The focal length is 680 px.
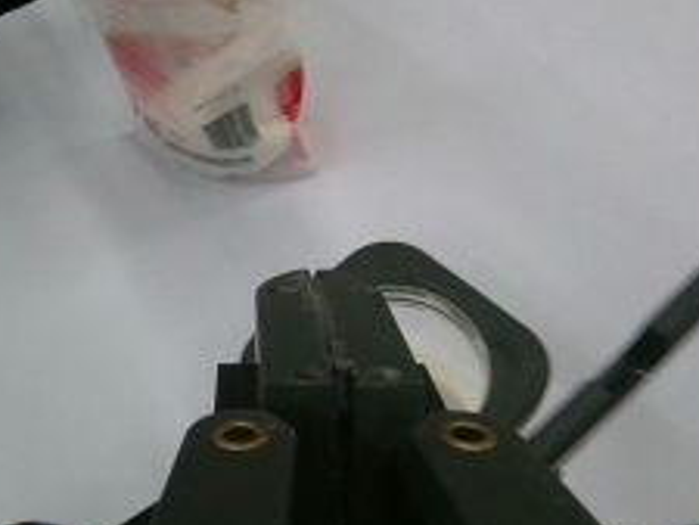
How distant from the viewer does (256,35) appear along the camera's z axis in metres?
0.289

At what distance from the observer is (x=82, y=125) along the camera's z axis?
15.50 inches

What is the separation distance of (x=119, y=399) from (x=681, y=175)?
0.273 metres

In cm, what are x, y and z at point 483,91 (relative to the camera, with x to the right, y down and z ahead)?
(6.9, -8.9, 37.2)

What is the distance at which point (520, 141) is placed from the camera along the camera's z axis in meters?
0.350

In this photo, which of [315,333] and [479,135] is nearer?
[315,333]

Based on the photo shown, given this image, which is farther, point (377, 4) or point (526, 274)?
point (377, 4)

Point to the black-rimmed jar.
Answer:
(473, 343)

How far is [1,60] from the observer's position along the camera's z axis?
44.1cm

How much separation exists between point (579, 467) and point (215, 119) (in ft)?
0.677

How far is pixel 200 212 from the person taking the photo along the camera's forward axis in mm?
346

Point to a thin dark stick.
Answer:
(635,355)

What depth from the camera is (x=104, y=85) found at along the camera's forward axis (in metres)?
0.412

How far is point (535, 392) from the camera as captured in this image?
18.8cm

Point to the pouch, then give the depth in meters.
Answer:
(215,48), 0.286 meters

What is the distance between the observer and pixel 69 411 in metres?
0.290

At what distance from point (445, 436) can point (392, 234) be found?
0.255 m

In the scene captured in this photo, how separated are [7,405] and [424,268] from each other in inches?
8.21

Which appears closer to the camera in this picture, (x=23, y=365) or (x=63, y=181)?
(x=23, y=365)

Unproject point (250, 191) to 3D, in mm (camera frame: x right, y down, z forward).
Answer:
(-53, -37, 351)
